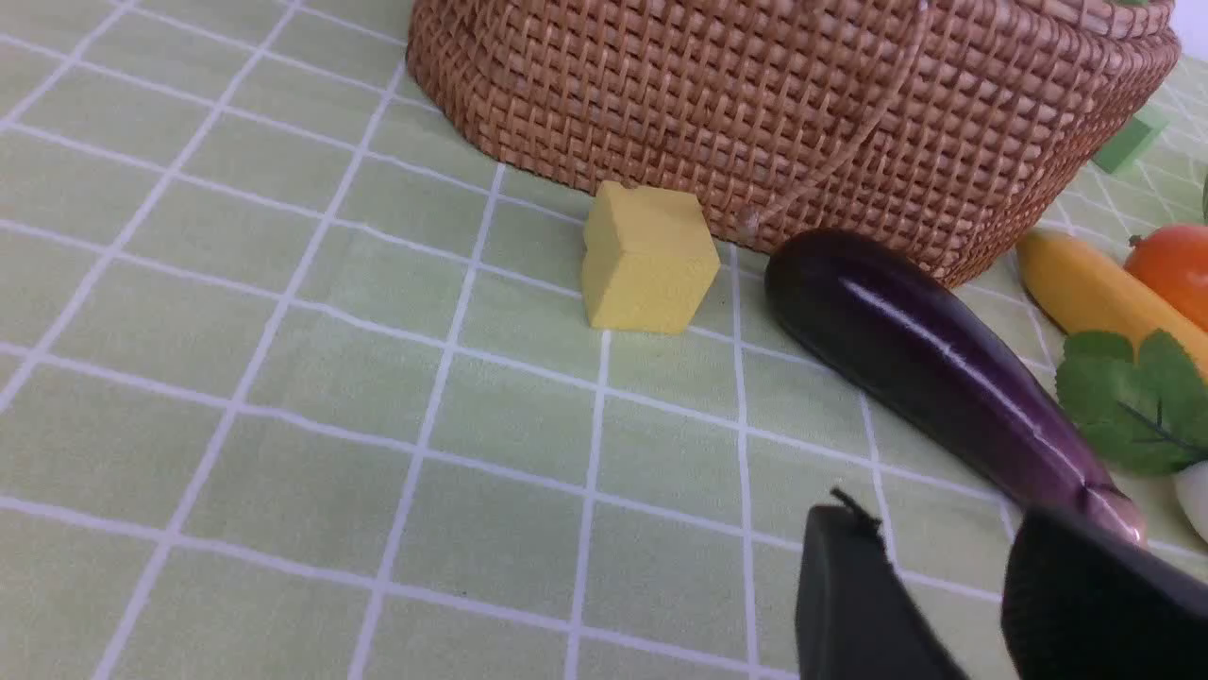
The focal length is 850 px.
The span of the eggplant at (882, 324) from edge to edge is four centimetres.
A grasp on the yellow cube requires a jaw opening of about four centimetres.
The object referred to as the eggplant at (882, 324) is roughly fifteen centimetres long.
